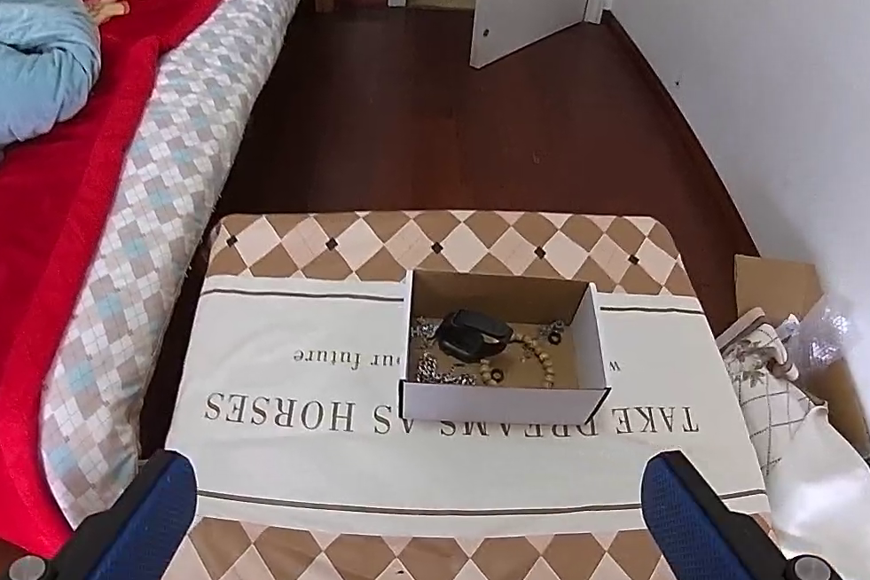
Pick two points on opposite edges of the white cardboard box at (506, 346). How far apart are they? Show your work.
Real size ≈ 14.0 cm
Endpoints: (503, 422), (509, 276)
Size in pixels = sqrt((509 - 503)^2 + (422 - 276)^2) = 146 px
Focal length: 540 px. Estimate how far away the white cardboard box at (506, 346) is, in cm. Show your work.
Depth = focal length * real size / size in pixels = 540 * 14.0 / 146 = 51.8 cm
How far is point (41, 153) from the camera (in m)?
0.646
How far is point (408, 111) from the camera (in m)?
1.580
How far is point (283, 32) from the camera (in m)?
1.117
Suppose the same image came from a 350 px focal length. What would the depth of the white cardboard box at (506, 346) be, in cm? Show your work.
Depth = focal length * real size / size in pixels = 350 * 14.0 / 146 = 33.6 cm
